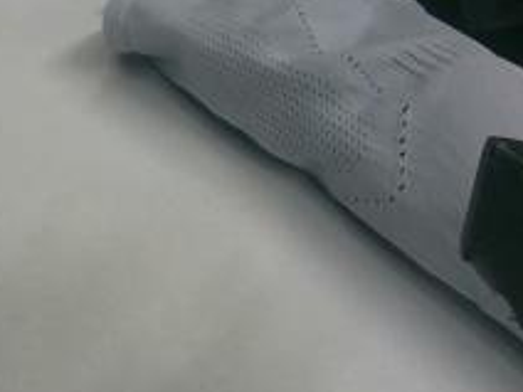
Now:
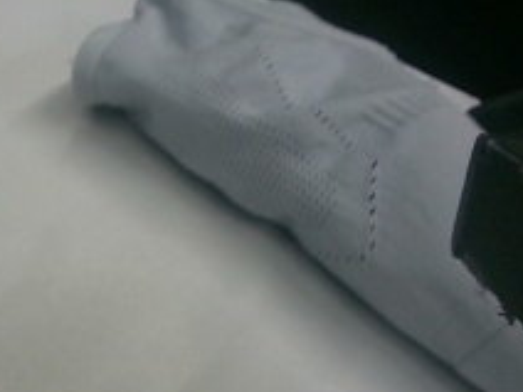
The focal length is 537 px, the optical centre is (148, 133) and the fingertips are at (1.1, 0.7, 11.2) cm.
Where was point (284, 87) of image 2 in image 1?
[316, 34]
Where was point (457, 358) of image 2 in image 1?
[481, 297]
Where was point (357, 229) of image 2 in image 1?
[386, 172]
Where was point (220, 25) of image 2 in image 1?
out of view
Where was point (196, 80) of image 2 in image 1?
[227, 27]
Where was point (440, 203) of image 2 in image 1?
[471, 145]
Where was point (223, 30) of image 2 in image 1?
out of view
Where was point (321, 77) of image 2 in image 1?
[352, 25]
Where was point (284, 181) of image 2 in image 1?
[314, 126]
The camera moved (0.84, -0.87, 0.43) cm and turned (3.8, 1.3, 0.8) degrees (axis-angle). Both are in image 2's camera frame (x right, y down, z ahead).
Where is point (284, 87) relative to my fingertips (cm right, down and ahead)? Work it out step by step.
In image 1: (316, 34)
Lens distortion: small
With the camera's turn undone = (316, 34) rotated by (-3.8, -1.3, -0.8) degrees = (300, 69)
Parallax in y = 69 - 87 = -18 px
Pixels from centre = 69 - 133 = -64 px
Depth = (focal length · move down - pixels from centre · move ahead) / parallax = (537 · (-0.87) - (-64) · 0.43) / (-18) = (-467.19 - (-27.52)) / (-18) = -439.67 / (-18) = 24.4 cm
Right of the camera = (x - centre x) · depth / focal length = (284 - 148) · 24.4 / 537 = 6.2 cm
Down from the camera = (y - centre y) · depth / focal length = (87 - 133) · 24.4 / 537 = -2.1 cm
From the fingertips = (right, down, depth) - fingertips = (6.2, -2.1, 24.4) - (1.1, 0.7, 11.2) = (5.1, -2.8, 13.2) cm
Is that point where the fingertips would close? no
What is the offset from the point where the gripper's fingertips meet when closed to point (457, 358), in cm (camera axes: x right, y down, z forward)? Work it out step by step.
In image 1: (481, 297)
Lens distortion: small, but there's too little parallax to triangulate reliably
Depth ≈ 20.4 cm
Right of the camera ≈ 11.9 cm
Down from the camera ≈ 8.7 cm
From the fingertips = (right, down, depth) - fingertips = (11.9, 8.7, 20.4) - (1.1, 0.7, 11.2) = (10.8, 8.0, 9.2) cm
Is that point where the fingertips would close? no
